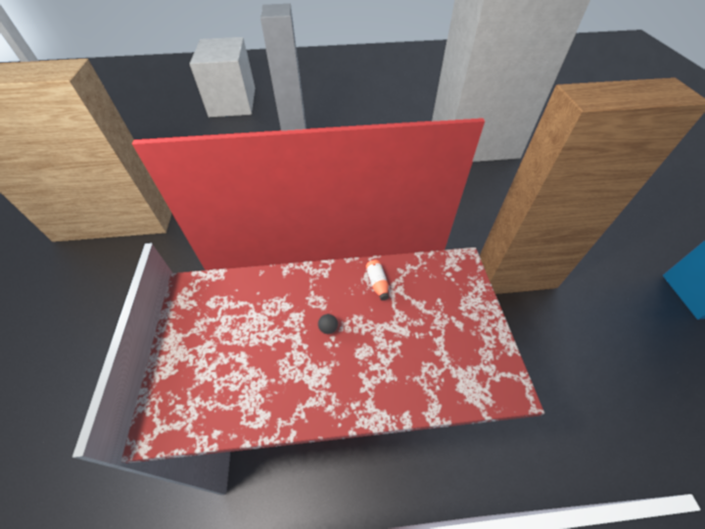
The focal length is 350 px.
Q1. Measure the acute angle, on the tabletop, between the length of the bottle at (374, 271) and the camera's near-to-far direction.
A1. Approx. 13 degrees.

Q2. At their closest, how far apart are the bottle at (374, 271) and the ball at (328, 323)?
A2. Approx. 0.155 m.

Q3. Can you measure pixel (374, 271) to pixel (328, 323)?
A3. Approx. 0.242 m.

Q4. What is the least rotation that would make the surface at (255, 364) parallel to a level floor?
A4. Approx. 0 degrees.

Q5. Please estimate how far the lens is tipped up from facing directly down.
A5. Approx. 37 degrees.

